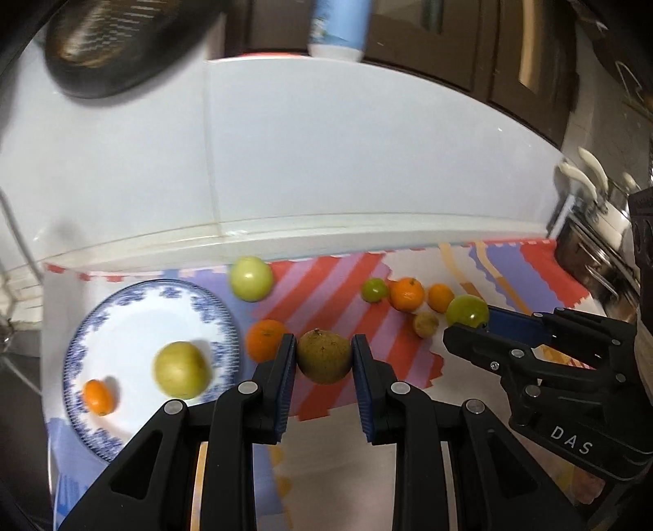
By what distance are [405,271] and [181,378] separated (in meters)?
0.286

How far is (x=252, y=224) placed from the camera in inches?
11.17

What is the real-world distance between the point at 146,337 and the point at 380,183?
320 mm

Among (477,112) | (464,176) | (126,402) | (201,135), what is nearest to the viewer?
(126,402)

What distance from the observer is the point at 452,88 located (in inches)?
10.18

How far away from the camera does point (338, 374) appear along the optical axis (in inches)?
4.16

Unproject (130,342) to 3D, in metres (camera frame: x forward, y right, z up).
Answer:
(0.202, -0.205, -0.068)

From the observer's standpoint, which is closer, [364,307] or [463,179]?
[364,307]

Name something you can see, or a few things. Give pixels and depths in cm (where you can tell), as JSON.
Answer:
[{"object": "brownish-green round fruit", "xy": [324, 356], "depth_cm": 10.3}, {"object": "white backsplash wall", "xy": [326, 163], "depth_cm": 25.3}, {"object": "small green fruit", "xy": [375, 290], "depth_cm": 27.0}, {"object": "dark pan", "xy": [122, 44]}, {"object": "blue-rimmed plate", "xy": [102, 322]}, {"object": "pale green apple", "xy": [251, 278], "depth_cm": 24.7}]

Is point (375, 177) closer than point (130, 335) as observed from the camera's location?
No

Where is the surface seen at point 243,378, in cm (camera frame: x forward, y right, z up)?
(19.9, -7.0, -8.8)

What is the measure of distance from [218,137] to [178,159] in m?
0.048

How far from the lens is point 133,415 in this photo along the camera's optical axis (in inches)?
5.87

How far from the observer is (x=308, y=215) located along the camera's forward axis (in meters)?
0.296

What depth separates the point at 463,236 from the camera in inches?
14.29

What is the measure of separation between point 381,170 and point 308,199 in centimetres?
9.4

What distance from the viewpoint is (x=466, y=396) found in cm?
19.8

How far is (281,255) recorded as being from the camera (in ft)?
0.997
